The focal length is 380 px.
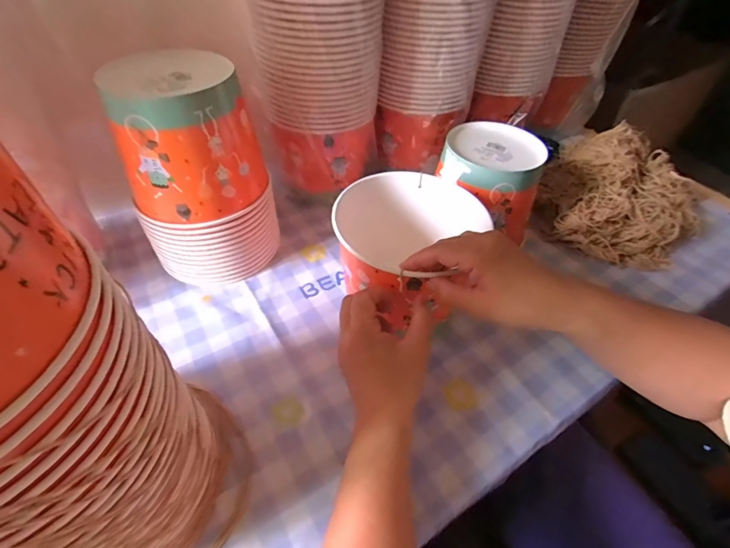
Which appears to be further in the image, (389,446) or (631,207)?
(631,207)

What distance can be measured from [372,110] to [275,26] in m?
0.158

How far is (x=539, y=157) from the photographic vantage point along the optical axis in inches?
19.14

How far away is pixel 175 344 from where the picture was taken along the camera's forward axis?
0.430 meters

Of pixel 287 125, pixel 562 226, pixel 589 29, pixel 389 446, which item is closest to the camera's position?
pixel 389 446

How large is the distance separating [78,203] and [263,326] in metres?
0.243

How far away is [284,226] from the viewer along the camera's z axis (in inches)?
23.12

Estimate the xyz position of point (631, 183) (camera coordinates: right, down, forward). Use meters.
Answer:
(0.413, -0.140, 0.586)

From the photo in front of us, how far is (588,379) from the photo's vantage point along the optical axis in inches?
16.54

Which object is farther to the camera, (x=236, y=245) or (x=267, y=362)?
(x=236, y=245)

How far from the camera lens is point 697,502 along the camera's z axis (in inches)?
23.86

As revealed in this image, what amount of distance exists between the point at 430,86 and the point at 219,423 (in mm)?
498

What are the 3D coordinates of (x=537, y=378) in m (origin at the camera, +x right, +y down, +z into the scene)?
(0.192, 0.117, 0.421)

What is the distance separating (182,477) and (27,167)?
0.304 m

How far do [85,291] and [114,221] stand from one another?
47.7 cm

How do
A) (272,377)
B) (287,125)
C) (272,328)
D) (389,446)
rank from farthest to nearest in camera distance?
(287,125) > (272,328) > (272,377) > (389,446)

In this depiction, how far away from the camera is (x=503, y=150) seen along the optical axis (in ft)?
1.675

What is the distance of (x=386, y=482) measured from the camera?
0.286 metres

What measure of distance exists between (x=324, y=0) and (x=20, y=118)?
1.012 feet

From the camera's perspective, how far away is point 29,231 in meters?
0.147

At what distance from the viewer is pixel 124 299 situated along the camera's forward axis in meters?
0.235

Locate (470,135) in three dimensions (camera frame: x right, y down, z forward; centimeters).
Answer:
(14.6, -19.3, 52.7)
